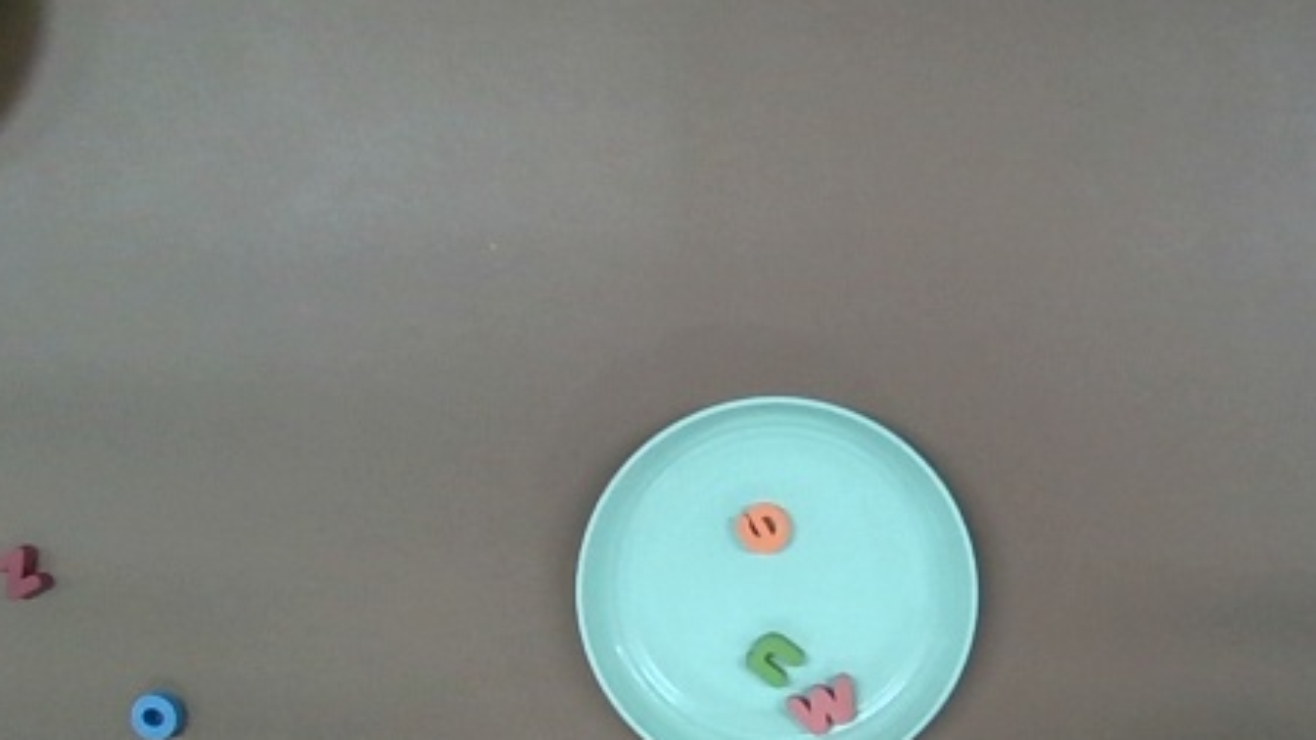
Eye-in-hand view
Q1. Let's figure out how wide the blue plate at pixel (x=870, y=585) is.
A1. 19.8 cm

Q2. Say the depth of the blue plate at pixel (x=870, y=585).
A2. 57.8 cm

